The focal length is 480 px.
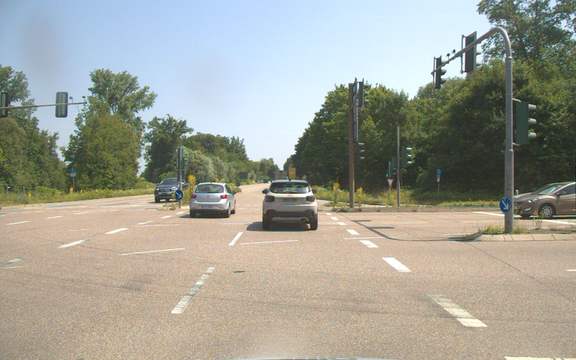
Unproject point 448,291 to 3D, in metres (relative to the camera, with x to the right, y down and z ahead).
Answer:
(2.16, 1.51, 6.69)

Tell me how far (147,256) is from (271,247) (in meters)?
2.76

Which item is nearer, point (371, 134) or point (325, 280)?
point (325, 280)

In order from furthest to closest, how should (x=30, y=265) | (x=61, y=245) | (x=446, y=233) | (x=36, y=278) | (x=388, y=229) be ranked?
1. (x=388, y=229)
2. (x=446, y=233)
3. (x=61, y=245)
4. (x=30, y=265)
5. (x=36, y=278)

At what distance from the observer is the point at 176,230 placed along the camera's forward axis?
14726mm

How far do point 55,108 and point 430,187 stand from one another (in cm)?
3191

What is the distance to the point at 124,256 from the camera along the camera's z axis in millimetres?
9637

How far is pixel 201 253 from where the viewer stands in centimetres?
1016

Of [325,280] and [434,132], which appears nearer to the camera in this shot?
[325,280]

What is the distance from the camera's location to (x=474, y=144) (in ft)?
137

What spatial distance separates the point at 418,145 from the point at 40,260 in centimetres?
4759

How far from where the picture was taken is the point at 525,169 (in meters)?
37.8

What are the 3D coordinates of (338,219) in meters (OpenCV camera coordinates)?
(1.91, 1.67, 20.09)

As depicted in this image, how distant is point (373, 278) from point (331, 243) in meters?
4.22

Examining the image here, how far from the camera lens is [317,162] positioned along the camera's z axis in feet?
211

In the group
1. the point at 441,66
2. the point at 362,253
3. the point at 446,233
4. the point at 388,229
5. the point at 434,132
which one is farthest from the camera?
the point at 434,132

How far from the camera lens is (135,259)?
945cm

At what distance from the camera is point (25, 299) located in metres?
6.16

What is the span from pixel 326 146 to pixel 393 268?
5959 cm

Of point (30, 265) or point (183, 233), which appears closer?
point (30, 265)

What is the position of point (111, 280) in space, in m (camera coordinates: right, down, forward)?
(-2.74, 1.49, 7.33)

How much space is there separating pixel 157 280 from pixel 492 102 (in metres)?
38.0

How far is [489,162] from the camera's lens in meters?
39.8
